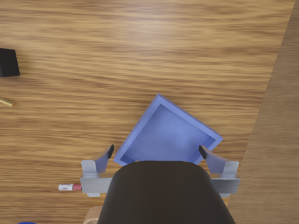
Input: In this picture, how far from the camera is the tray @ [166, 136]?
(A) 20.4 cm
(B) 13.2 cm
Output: A
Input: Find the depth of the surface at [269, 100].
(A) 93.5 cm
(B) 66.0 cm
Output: A
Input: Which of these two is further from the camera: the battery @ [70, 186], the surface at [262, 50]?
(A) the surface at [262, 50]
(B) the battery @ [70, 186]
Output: B
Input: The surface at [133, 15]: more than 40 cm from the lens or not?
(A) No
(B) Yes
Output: A
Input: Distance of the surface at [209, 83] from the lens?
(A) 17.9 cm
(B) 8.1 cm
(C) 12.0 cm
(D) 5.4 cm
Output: A
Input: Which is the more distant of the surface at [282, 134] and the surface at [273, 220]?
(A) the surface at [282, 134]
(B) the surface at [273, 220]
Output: B
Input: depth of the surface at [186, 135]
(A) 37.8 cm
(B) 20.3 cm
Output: B
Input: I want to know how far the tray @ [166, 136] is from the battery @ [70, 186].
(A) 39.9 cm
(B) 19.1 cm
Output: B
